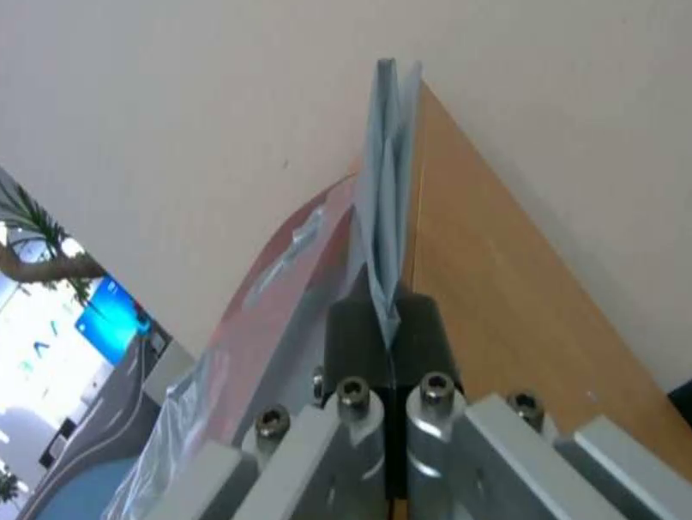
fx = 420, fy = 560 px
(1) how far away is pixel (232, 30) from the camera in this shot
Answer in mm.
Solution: Pixel (232, 30) appears at a camera distance of 397 millimeters.
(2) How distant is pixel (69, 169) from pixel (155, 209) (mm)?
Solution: Taking depth into account, pixel (155, 209) and pixel (69, 169) are 111 millimeters apart.
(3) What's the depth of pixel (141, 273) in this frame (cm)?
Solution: The camera sees pixel (141, 273) at a depth of 53.1 centimeters.
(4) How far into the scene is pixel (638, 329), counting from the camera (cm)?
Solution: Looking through the camera, pixel (638, 329) is about 44.7 centimeters away.
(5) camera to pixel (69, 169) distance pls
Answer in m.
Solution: The camera is separated from pixel (69, 169) by 0.492 meters.
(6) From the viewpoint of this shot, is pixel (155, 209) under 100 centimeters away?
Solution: Yes.
